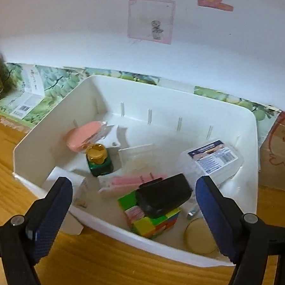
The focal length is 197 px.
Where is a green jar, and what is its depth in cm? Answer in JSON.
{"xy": [100, 158], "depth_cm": 28.7}
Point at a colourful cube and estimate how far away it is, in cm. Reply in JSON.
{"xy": [151, 220], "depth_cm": 19.9}
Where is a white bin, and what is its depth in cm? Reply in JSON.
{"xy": [253, 131], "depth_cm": 25.9}
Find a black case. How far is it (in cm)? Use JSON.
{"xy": [164, 193], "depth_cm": 19.9}
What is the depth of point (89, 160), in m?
0.296
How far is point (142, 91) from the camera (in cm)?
35.4
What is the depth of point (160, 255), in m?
0.216
